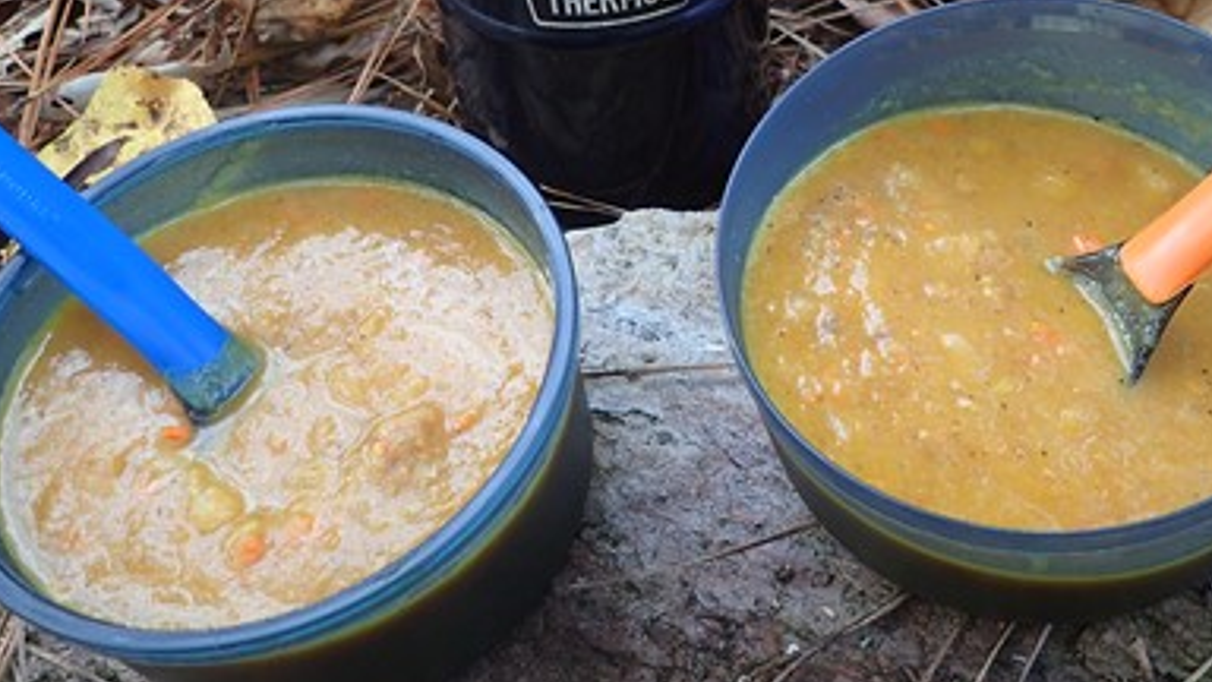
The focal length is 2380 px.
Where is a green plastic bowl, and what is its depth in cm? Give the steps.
Pixel: (399, 595)
Endpoints: (14, 260), (506, 626)
Apparent span = sqrt((506 - 14)^2 + (626 - 260)^2) = 613 px
Actual span ≈ 13.7 cm
Distance from the camera = focal length * actual span / apparent span = 2380 * 13.7 / 613 = 53.2 cm
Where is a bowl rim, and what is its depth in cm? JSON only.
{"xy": [380, 579], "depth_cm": 49.4}
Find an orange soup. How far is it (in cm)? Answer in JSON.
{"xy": [1002, 329], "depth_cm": 56.9}
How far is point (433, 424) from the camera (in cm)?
54.7
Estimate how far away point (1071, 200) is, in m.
0.605
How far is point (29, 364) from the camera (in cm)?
56.9
